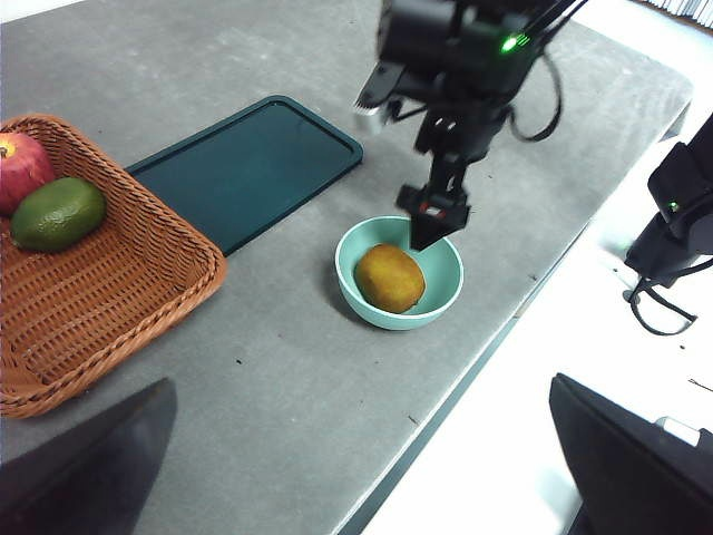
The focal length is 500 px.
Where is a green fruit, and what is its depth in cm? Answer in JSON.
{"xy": [62, 211], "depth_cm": 44.8}
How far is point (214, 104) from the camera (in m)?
0.661
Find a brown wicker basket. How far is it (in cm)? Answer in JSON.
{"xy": [80, 307], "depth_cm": 44.4}
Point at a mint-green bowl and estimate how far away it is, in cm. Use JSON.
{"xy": [439, 262], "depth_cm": 50.3}
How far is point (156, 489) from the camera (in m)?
0.373
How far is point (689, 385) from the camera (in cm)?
48.8
